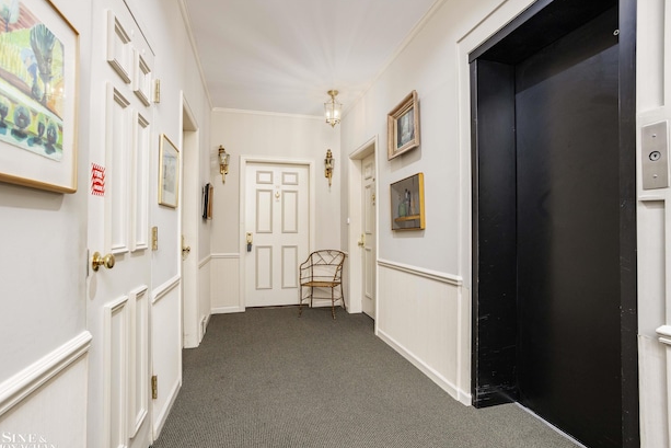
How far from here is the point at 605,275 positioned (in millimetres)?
1520

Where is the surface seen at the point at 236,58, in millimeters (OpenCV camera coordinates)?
(-906, -1524, 3067)

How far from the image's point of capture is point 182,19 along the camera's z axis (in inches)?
93.8

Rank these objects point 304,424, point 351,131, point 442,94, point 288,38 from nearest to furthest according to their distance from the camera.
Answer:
point 304,424 → point 442,94 → point 288,38 → point 351,131

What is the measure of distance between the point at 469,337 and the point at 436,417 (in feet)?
1.63

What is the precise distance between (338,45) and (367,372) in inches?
106

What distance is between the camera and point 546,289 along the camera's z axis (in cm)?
185

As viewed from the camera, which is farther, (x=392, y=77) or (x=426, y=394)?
(x=392, y=77)

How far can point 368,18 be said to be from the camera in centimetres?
249

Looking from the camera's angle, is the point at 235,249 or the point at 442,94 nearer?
the point at 442,94

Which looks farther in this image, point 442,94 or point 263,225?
point 263,225

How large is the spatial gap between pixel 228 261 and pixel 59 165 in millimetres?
3589

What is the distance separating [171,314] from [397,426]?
1519mm

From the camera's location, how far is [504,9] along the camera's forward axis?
1.77 m

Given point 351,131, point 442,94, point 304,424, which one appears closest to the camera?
point 304,424

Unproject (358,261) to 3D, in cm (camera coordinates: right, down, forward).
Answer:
(30, 48, 428)

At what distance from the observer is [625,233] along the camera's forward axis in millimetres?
1166

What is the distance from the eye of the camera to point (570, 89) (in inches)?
67.1

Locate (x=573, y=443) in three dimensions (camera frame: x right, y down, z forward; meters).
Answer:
(1.20, 1.10, 1.63)

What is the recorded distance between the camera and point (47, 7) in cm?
79

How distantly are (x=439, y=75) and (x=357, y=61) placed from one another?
1.08 meters

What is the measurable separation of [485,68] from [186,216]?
267 cm

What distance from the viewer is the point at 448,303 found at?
7.19 feet
